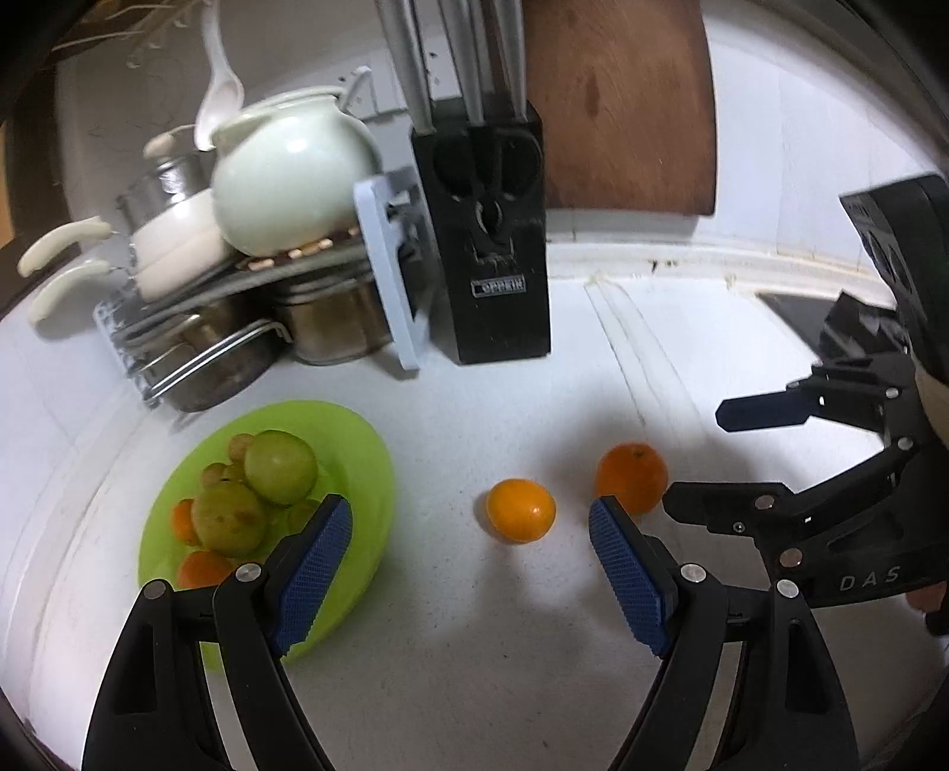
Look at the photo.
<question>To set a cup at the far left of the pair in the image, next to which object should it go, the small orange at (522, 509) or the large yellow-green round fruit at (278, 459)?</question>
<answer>the large yellow-green round fruit</answer>
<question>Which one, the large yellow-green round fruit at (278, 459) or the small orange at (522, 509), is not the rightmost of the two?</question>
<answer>the large yellow-green round fruit</answer>
